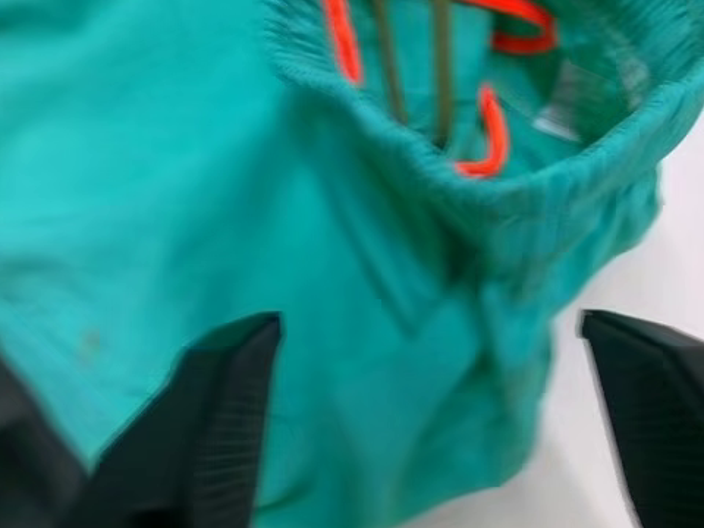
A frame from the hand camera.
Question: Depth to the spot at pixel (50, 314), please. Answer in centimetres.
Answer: 15.7 cm

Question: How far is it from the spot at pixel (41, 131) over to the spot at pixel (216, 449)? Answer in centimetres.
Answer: 12.3 cm

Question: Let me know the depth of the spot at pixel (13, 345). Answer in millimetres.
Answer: 160 mm

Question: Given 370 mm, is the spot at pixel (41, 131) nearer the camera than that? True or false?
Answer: true

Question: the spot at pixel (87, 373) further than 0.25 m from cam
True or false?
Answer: false

